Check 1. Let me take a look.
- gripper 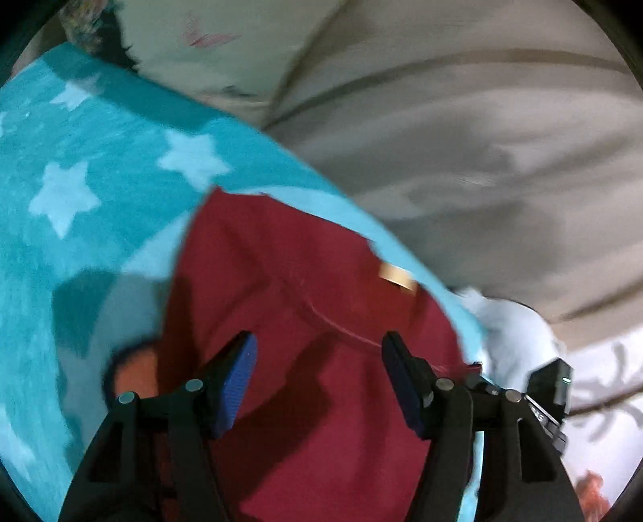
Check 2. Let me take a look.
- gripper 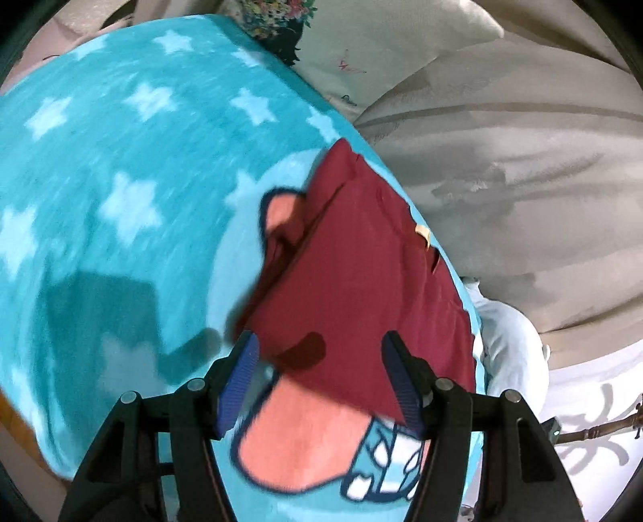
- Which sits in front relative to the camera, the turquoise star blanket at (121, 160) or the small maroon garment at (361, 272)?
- The turquoise star blanket.
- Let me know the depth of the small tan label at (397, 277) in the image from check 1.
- 253mm.
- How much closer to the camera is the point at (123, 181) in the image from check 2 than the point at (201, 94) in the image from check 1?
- 29mm.
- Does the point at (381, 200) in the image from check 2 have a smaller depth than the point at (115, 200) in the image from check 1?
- Nope.
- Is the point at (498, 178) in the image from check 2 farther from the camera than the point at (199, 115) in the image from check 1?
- Yep.
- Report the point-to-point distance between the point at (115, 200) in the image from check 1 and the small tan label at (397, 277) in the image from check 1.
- 261mm.
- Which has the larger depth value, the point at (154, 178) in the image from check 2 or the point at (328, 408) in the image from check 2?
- The point at (328, 408) in the image from check 2.
